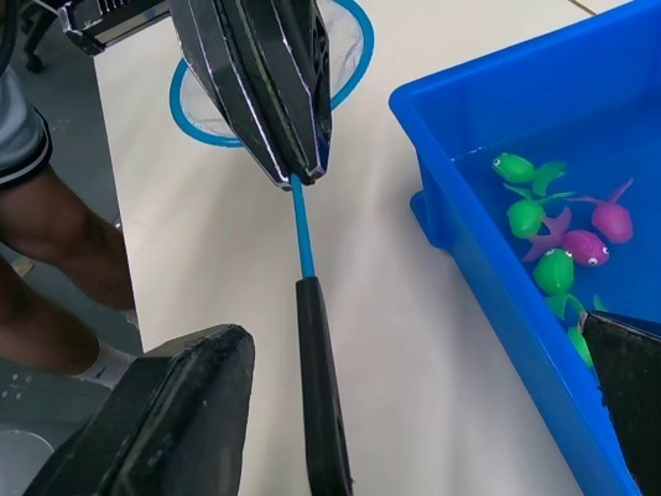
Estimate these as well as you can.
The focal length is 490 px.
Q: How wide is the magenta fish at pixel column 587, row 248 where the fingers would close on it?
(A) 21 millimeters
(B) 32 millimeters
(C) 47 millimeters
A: A
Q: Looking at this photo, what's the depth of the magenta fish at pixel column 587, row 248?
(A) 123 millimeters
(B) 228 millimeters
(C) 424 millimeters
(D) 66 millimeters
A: B
